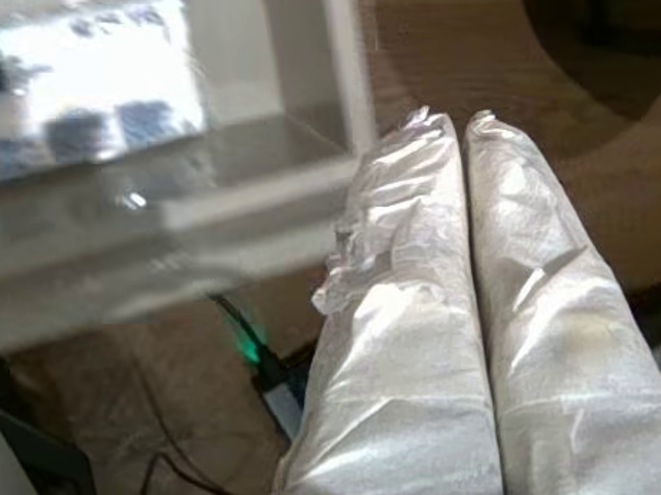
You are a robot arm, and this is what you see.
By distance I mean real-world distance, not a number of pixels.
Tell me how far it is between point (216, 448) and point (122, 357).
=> 17.7 cm
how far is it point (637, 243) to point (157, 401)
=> 70.7 cm
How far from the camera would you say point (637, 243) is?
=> 132.8 cm
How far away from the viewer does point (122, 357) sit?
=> 112.8 cm
